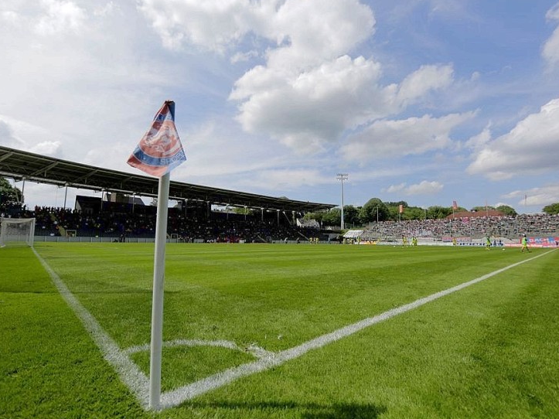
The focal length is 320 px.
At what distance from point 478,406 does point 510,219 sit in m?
76.0

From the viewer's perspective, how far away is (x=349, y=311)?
4786 mm

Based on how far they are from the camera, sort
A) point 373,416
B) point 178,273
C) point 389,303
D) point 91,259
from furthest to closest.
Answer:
point 91,259, point 178,273, point 389,303, point 373,416

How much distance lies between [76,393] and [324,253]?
70.1 feet

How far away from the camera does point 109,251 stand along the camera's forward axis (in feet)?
65.5

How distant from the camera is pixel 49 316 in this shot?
4188 millimetres

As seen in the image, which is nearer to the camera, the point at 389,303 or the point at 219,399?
the point at 219,399

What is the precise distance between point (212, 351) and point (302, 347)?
93 cm

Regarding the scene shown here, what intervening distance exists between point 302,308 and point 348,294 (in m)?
1.61

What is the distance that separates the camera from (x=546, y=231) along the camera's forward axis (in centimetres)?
5603

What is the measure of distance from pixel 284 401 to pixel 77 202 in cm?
5919

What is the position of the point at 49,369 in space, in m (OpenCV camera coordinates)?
(-1.95, 1.35, 2.63)

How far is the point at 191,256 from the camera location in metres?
17.0

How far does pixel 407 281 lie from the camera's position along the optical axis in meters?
8.17

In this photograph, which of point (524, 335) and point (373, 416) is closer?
point (373, 416)

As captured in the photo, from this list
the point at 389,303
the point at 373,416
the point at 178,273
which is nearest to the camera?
the point at 373,416

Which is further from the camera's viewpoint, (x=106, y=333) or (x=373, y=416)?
(x=106, y=333)

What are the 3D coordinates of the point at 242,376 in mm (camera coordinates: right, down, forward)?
(-310, 1394, 2612)

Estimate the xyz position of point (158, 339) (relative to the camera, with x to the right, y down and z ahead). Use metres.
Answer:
(-0.87, 0.94, 2.25)

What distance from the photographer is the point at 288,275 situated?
29.9ft

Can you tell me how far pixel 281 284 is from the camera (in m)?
7.34

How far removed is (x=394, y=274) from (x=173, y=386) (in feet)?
28.5

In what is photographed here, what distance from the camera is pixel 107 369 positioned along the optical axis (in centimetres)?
267
